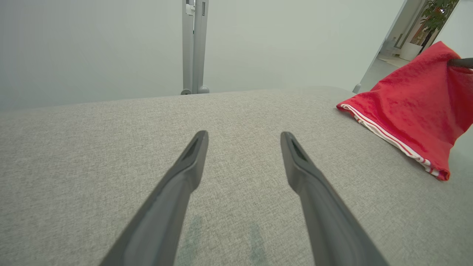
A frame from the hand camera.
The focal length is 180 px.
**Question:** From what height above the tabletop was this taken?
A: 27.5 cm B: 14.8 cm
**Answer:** B

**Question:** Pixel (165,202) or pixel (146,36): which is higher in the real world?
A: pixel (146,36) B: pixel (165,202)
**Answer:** B

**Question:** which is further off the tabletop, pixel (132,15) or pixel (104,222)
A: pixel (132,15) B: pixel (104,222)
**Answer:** A

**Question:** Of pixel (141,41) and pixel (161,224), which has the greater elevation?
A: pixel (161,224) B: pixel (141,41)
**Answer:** A

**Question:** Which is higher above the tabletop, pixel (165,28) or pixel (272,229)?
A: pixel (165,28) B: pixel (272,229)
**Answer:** A

